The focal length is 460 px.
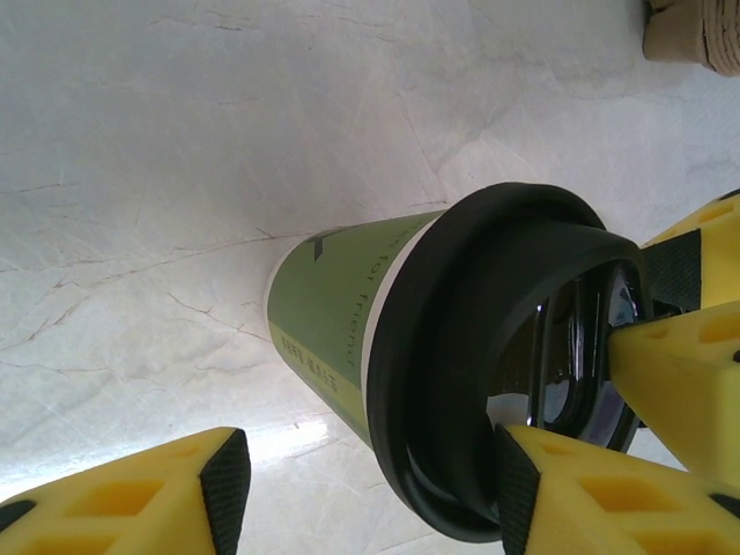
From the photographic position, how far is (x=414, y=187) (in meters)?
0.224

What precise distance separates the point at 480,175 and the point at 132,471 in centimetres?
22.1

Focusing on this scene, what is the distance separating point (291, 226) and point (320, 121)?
0.152ft

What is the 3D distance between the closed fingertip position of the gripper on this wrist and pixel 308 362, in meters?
0.052

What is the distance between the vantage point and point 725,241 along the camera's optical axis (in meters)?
0.137

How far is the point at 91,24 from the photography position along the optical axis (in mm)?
146

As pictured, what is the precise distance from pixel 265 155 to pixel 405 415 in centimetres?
12.7

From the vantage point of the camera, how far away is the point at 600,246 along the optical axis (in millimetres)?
91

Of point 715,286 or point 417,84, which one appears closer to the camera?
point 715,286

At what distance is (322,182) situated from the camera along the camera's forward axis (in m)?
0.196

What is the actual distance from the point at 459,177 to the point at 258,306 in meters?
0.125

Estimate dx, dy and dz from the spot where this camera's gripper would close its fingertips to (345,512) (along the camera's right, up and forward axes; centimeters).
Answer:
(-1.0, -8.0, 13.0)

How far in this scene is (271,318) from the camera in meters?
0.181

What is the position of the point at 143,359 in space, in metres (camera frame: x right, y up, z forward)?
(-0.081, -0.029, 0.166)

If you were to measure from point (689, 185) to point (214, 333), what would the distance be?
40.4 centimetres

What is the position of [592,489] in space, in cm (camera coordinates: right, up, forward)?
(3.5, -3.2, 6.8)

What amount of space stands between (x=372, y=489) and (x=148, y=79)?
0.207 meters

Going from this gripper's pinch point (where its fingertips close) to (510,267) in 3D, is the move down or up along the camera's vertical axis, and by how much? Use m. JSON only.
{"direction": "up", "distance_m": 0.037}

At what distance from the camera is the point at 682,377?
8.9 centimetres

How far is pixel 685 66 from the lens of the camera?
0.355 meters

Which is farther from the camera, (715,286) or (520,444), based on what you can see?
(715,286)

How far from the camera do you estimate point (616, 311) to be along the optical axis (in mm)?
111

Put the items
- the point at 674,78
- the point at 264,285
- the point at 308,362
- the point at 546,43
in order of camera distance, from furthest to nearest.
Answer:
the point at 674,78 → the point at 546,43 → the point at 264,285 → the point at 308,362

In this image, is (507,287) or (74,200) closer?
(507,287)

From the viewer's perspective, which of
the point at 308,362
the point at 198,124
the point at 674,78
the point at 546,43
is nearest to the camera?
the point at 308,362

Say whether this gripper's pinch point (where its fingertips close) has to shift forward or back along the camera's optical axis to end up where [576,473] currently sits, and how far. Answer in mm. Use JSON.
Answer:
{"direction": "back", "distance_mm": 24}

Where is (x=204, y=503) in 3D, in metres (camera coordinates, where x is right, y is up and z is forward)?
(-0.025, -0.035, 0.070)
